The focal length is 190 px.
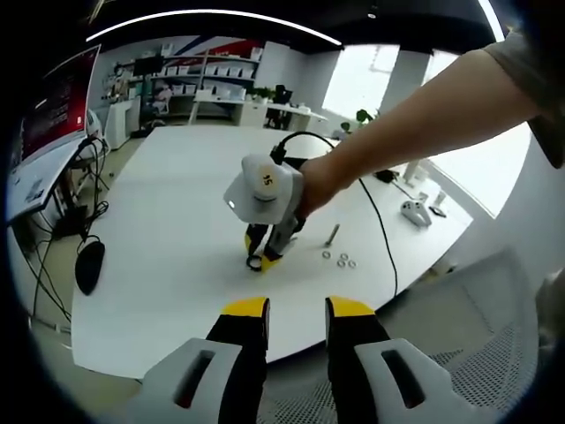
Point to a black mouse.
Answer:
(89, 265)

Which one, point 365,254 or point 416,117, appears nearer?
point 416,117

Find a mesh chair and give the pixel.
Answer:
(494, 352)

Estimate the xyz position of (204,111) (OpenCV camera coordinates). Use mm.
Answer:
(-2629, -3044, 4385)

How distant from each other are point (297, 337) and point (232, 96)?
3.672 m

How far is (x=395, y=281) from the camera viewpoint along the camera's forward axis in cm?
37.4

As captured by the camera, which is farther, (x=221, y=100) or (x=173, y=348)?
(x=221, y=100)

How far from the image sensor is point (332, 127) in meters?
4.238

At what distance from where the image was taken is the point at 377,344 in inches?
2.26

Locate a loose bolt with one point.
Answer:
(332,235)

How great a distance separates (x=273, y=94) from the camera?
3173mm

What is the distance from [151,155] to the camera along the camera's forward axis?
0.546m

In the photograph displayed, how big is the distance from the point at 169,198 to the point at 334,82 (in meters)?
5.101

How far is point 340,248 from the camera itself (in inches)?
16.58

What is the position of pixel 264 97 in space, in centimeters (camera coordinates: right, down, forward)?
(-59.7, -236.4, 316.5)

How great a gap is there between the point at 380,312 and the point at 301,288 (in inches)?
6.61

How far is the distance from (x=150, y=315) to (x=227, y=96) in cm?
359.7

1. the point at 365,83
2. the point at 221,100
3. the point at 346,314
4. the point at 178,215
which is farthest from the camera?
the point at 365,83

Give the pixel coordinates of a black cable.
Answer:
(382, 230)

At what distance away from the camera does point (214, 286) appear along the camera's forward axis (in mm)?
268

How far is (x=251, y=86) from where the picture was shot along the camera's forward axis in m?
4.676

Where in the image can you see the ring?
(256, 263)

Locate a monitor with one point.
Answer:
(54, 115)
